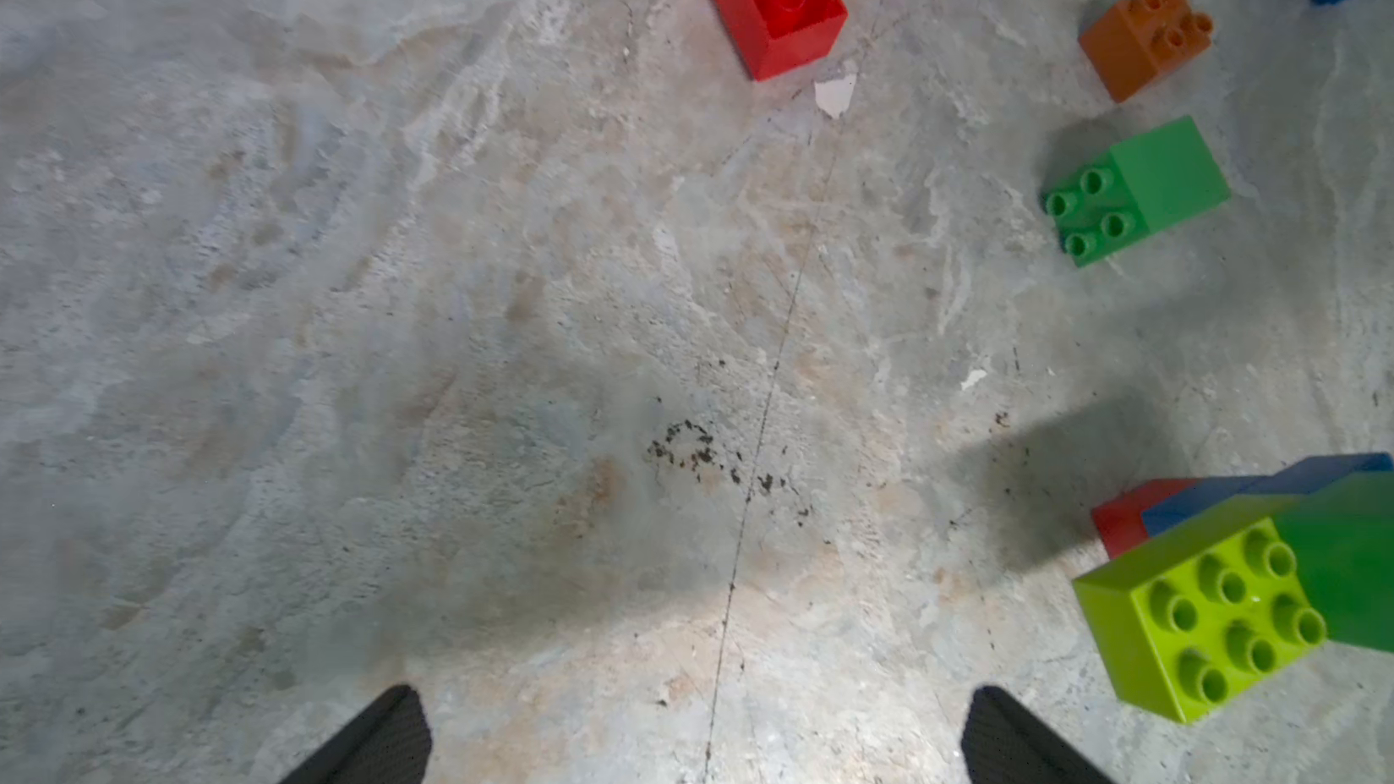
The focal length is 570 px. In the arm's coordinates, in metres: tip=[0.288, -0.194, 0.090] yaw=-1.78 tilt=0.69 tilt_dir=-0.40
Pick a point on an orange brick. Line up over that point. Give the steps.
Orange brick: pixel (1145, 36)
Where the gripper would land: (653, 613)
Error right in the image ≈ 0.197 m
Error up in the image ≈ 0.204 m
Image right, in the arm's axes = (cos(yaw), sin(yaw)) = (cos(-1.78), sin(-1.78)) = (-0.208, -0.978)
Image up, in the arm's axes = (-sin(yaw), cos(yaw)) = (0.978, -0.208)
Move = error right × image right + error up × image up = 0.197 × (-0.208, -0.978) + 0.204 × (0.978, -0.208) = (0.159, -0.235) m
Target = tip + move = (0.288, -0.194) + (0.159, -0.235) = (0.447, -0.429) m
Length of the move = √(0.159² + (-0.235)²) = 0.284 m
Lined up before moving (within 0.02 m)? 0.284 ≥ 0.02, so no
